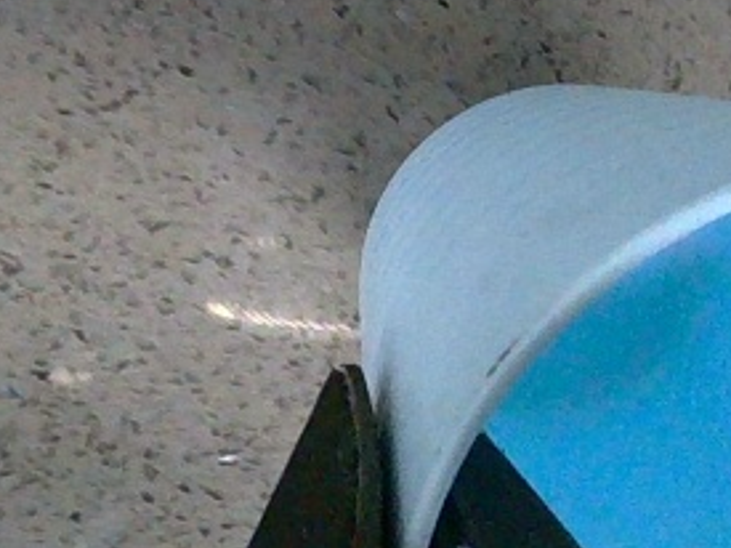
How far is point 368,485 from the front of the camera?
3.26 inches

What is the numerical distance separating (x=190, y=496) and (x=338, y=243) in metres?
0.052

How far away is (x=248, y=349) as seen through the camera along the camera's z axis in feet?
0.616

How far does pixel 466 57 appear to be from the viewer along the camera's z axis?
0.623 ft

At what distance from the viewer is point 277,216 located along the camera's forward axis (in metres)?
0.185

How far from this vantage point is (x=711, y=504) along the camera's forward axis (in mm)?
153

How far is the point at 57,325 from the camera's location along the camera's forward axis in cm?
17.8

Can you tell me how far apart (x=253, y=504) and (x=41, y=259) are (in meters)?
0.058

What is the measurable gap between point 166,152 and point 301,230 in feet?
0.090

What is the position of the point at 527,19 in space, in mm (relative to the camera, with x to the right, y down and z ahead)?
(29, -46, 192)

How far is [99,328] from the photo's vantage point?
0.590 feet

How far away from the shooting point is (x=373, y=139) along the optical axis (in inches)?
7.39

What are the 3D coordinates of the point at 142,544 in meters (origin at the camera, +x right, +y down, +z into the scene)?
(-0.039, 0.047, 0.188)

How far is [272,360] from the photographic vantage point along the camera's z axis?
189 mm

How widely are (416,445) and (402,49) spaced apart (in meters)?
0.118

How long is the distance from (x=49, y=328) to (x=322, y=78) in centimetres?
6.4

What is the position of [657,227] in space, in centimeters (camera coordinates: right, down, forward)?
(1.9, -0.3, 7.2)

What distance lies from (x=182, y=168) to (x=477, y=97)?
5.5cm
